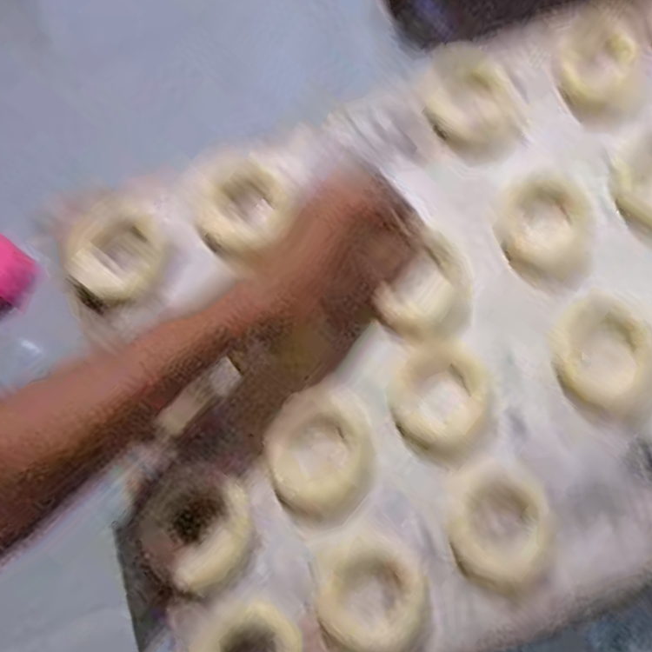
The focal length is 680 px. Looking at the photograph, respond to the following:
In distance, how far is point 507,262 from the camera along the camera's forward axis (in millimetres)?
499

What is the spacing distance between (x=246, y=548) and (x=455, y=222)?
0.906 feet

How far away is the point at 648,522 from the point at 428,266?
24.0 cm

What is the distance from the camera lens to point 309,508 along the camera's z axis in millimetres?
480

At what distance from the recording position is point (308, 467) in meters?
0.484

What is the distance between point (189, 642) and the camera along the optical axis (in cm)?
46.6

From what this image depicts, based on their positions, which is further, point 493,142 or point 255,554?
point 493,142

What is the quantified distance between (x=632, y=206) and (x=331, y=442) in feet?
0.986

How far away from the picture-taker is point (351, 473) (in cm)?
48.2

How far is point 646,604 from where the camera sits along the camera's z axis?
0.455 meters

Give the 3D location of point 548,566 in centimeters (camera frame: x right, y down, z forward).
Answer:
(15.3, 16.4, 45.6)

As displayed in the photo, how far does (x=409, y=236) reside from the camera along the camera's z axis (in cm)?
50.0

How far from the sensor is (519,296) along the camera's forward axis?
49.1 centimetres

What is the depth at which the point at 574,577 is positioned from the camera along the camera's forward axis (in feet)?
1.496

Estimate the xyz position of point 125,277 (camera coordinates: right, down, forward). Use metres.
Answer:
(-0.152, -0.038, 0.539)

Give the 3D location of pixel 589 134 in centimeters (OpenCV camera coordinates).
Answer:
(21.8, -15.9, 53.3)

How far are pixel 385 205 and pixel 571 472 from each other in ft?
0.764

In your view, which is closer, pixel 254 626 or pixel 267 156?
pixel 254 626

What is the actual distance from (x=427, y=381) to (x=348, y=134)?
0.690ft

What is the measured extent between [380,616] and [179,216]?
12.72 inches

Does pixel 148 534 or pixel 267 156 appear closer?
pixel 148 534
